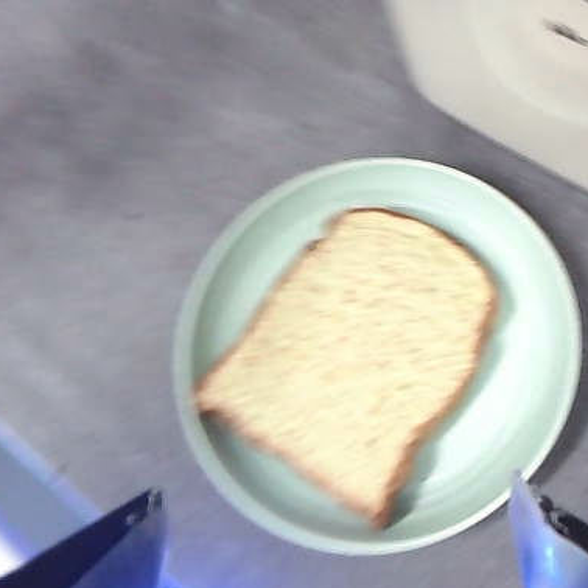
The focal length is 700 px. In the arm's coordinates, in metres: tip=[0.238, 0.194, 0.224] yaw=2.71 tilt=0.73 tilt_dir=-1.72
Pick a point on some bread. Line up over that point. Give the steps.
Bread: at (355, 357)
Where the gripper would land: (448, 567)
Error right in the image ≈ -0.039 m
Error up in the image ≈ 0.100 m
Image right, in the arm's axes = (cos(yaw), sin(yaw)) = (cos(2.71), sin(2.71)) = (-0.908, 0.418)
Image up, in the arm's axes = (-sin(yaw), cos(yaw)) = (-0.418, -0.908)
Move = error right * image right + error up * image up = -0.039 * (-0.908, 0.418) + 0.100 * (-0.418, -0.908) = (-0.006, -0.107) m
Goal = tip + move = (0.238, 0.194) + (-0.006, -0.107) = (0.232, 0.087) m
Distance to move = sqrt((-0.006)^2 + (-0.107)^2) = 0.107 m
Lined up to begin with (within 0.02 m)? 0.107 >= 0.02, so no
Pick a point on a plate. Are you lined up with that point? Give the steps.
Plate: at (532, 350)
Where the gripper would land: (448, 567)
Error right in the image ≈ 0.046 m
Error up in the image ≈ 0.099 m
Image right, in the arm's axes = (cos(yaw), sin(yaw)) = (cos(2.71), sin(2.71)) = (-0.908, 0.418)
Image up, in the arm's axes = (-sin(yaw), cos(yaw)) = (-0.418, -0.908)
Move = error right * image right + error up * image up = 0.046 * (-0.908, 0.418) + 0.099 * (-0.418, -0.908) = (-0.083, -0.071) m
Goal = tip + move = (0.238, 0.194) + (-0.083, -0.071) = (0.155, 0.123) m
Distance to move = sqrt((-0.083)^2 + (-0.071)^2) = 0.109 m
Lined up (within 0.02 m)? 0.109 >= 0.02, so no
